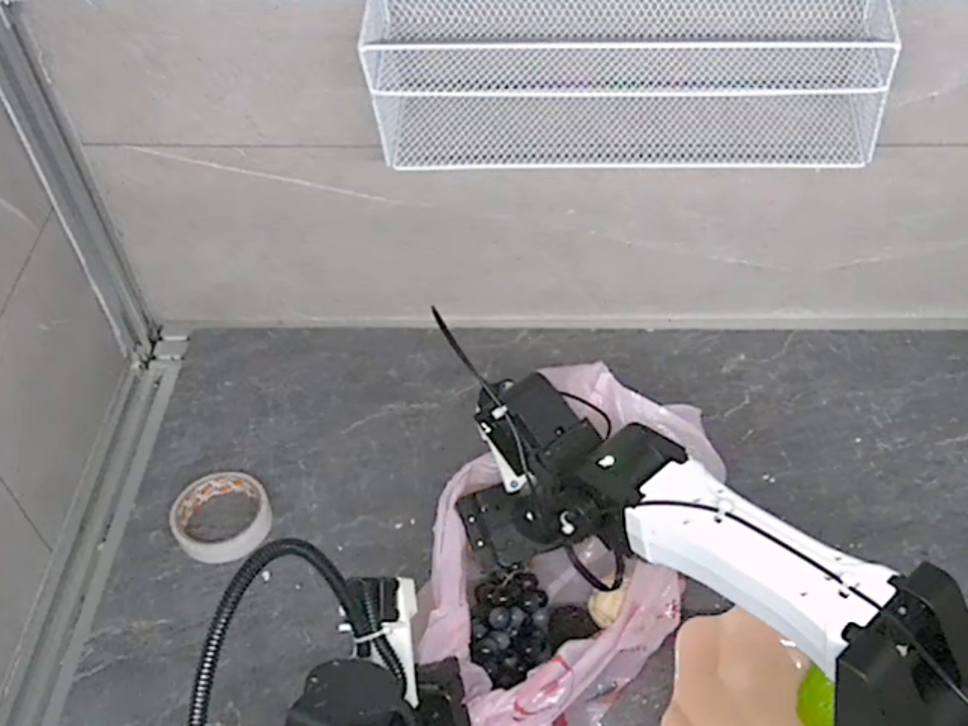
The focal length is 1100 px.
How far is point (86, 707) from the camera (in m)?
0.958
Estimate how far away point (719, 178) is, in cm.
111.2
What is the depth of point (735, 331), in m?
1.228
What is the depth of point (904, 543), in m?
1.049
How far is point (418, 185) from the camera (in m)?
1.114
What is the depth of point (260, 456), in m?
1.119
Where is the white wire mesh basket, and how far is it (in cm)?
(477, 80), 95.5 cm
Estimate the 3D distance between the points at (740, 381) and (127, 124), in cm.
66.9
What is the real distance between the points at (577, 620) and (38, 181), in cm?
67.6
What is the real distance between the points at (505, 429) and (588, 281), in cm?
44.7
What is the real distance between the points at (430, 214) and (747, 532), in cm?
61.1
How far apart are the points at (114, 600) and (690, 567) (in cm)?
59.8
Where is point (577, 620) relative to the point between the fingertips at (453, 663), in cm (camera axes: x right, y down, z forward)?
9.5, -1.7, 9.5
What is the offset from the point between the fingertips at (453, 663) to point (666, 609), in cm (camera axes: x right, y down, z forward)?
16.9, -3.8, 2.9
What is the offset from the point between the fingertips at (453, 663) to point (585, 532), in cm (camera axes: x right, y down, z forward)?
10.7, -11.4, -11.2
